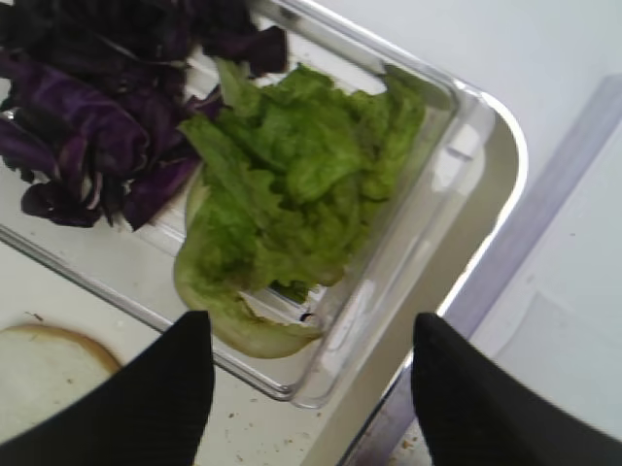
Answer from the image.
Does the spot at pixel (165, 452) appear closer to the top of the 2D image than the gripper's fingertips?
No
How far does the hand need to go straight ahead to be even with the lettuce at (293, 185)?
7 centimeters
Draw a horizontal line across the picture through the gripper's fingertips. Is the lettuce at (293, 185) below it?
No
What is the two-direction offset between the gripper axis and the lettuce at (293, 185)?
Left by 1 centimeter and up by 2 centimeters
